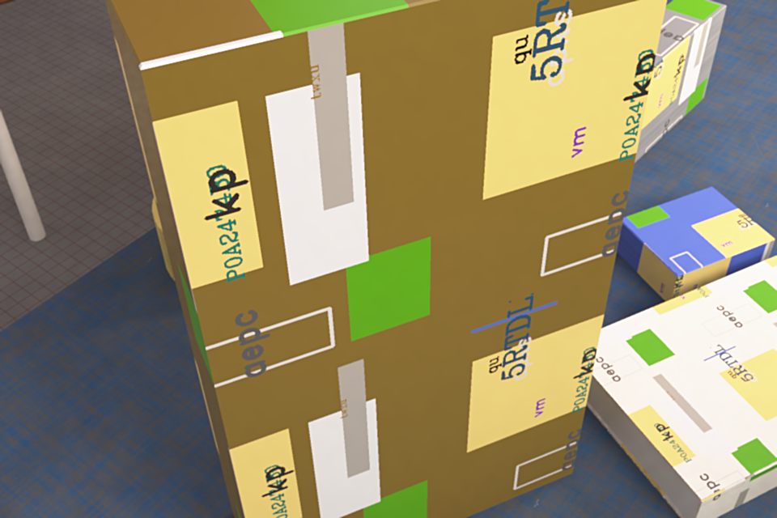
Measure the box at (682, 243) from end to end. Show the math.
Physical size ≈ 9.0 cm
Opposite edges: (630, 265), (747, 217)
Apparent size = sqrt((747 - 630)^2 + (265 - 217)^2) = 126 px
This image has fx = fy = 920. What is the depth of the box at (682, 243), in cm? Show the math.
Distance from the camera = focal length * physical size / apparent size = 920 * 9.0 / 126 = 65.7 cm
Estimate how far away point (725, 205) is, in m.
0.665
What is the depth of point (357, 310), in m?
0.368
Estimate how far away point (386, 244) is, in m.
0.352
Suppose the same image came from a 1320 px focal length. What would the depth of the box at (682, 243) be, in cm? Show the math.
Distance from the camera = focal length * physical size / apparent size = 1320 * 9.0 / 126 = 94.3 cm
